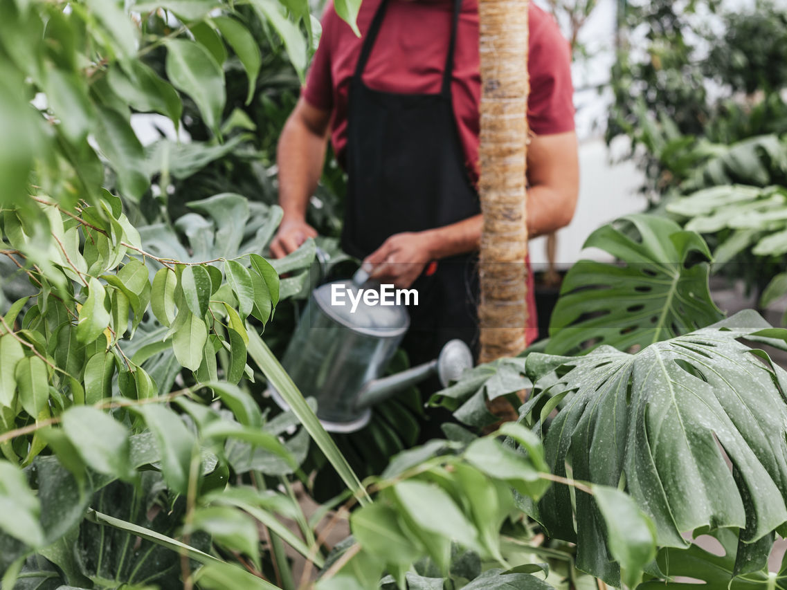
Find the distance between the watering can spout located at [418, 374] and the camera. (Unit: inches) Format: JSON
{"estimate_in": 56.8}

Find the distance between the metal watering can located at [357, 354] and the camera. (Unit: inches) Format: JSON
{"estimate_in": 55.6}

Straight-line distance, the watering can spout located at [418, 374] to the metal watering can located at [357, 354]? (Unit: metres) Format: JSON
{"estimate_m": 0.112}

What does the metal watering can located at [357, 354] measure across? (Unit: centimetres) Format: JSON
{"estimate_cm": 31.6}

